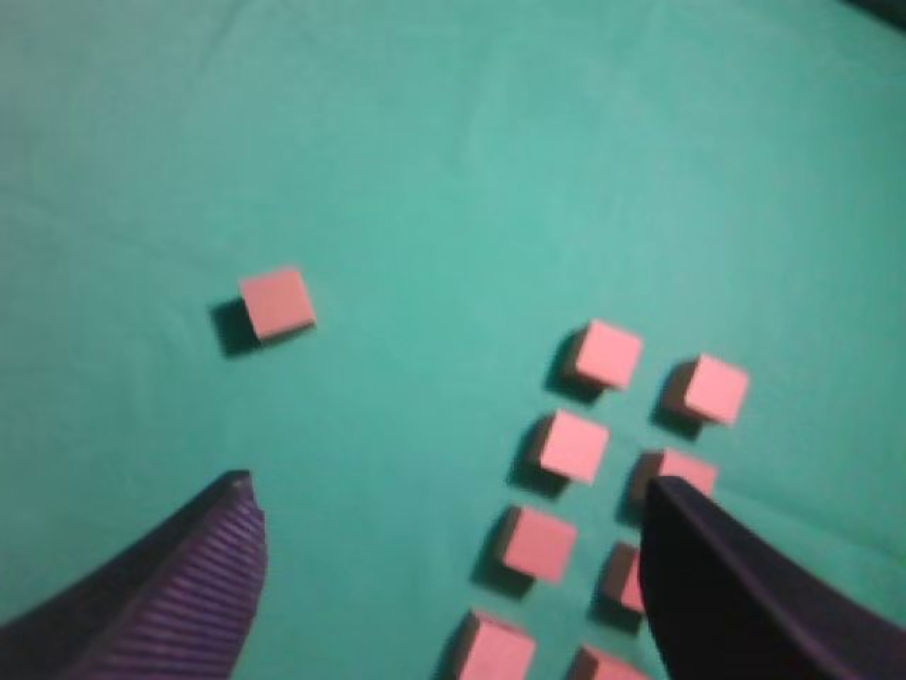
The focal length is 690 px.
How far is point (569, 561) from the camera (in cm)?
37.8
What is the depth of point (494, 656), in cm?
33.7
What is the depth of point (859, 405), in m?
0.420
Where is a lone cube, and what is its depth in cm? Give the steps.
Location: (275, 305)
Endpoints: (267, 273), (288, 335)
Apparent span = √((288 − 267)² + (335 − 273)²) = 65 px
Actual span ≈ 3.2 cm
Depth = focal length × actual span / apparent span = 690 × 3.2 / 65 = 34.0 cm
